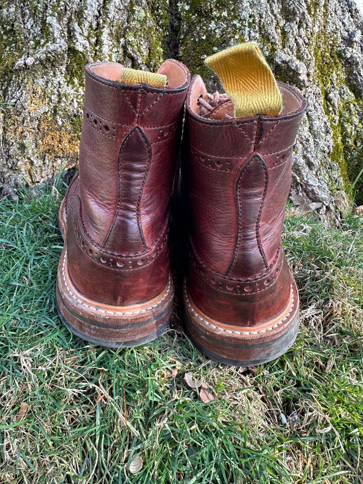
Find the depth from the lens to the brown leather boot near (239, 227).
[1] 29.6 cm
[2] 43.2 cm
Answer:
[1]
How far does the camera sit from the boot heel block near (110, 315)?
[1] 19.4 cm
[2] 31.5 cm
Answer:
[2]
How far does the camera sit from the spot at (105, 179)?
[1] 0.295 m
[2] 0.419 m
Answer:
[1]
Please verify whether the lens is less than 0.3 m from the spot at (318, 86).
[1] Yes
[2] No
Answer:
[2]
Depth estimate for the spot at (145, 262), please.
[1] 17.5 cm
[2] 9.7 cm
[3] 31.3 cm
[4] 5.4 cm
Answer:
[3]
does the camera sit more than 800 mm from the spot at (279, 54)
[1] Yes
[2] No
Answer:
[2]
